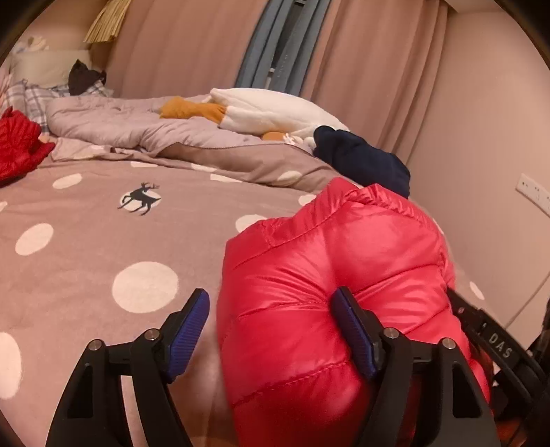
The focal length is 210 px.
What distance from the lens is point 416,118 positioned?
117.1 centimetres

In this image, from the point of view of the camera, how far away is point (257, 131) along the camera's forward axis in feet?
2.163

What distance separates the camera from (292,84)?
1.097 metres

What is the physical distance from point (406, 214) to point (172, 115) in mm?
802

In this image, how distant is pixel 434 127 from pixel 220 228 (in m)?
1.594

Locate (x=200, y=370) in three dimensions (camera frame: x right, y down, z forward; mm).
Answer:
(-60, 117, 137)

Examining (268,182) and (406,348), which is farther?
(268,182)

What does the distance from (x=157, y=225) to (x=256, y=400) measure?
268 millimetres

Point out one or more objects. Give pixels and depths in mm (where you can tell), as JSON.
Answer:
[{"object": "polka-dot bedspread", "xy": [82, 247]}, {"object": "red puffer jacket", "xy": [343, 275], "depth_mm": 120}, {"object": "white pillow", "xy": [274, 112], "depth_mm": 635}]

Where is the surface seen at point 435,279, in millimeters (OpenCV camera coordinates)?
(107, 36, 111)

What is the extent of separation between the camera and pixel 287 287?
0.109 m

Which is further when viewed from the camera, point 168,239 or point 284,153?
point 284,153

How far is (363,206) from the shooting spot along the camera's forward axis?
0.146m

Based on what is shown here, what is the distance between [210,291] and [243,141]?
0.383 metres

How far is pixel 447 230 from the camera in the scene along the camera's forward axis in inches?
36.72

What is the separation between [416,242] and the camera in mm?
128

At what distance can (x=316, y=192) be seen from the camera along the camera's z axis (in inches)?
20.96

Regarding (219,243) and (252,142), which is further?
(252,142)
